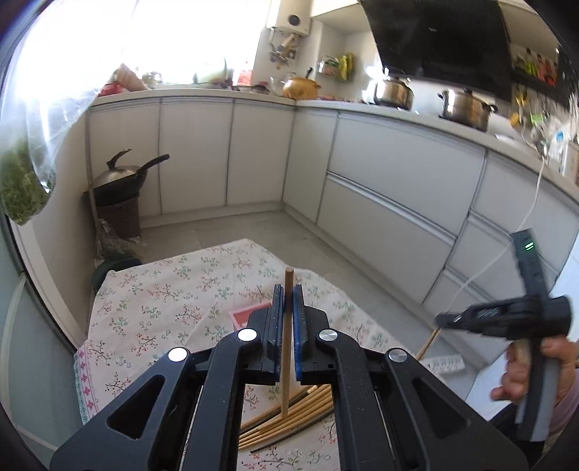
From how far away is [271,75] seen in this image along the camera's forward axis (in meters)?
1.486

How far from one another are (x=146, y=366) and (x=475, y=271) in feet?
3.047

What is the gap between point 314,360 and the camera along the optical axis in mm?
70

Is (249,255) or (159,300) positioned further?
(249,255)

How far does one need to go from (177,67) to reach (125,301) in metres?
1.629

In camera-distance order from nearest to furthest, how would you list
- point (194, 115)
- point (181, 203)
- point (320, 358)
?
point (320, 358) → point (194, 115) → point (181, 203)

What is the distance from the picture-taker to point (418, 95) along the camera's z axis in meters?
1.066

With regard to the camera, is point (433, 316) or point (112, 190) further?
point (433, 316)

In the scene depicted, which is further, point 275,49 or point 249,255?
point 275,49

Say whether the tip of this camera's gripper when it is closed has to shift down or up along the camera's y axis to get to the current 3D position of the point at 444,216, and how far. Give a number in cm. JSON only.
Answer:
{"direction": "up", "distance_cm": 10.5}

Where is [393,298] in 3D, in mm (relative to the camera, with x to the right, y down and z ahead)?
(482, 285, 922)

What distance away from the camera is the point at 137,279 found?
44.6 centimetres

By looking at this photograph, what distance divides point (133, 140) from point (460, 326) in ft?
4.270

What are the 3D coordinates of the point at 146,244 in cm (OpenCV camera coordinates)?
(-69.0, 3.6, 91.7)

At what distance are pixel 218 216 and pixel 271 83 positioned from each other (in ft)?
3.490

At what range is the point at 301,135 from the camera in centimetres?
123.2

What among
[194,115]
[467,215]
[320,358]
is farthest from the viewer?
[194,115]

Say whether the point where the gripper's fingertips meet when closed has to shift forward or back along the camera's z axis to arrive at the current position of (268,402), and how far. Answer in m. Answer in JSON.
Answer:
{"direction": "forward", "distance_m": 0.150}

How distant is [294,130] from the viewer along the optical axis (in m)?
1.286

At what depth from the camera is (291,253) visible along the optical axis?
3.780ft

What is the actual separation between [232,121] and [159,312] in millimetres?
1050

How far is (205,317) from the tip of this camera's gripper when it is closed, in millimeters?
344

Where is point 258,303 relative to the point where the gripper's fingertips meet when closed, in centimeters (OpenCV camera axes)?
(-6.6, 10.9, 33.9)

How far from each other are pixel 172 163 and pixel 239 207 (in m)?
0.522

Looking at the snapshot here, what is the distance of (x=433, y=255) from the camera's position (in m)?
0.700

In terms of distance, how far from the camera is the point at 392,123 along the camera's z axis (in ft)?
2.419

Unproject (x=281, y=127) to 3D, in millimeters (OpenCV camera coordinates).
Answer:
(-48, -667, 1248)
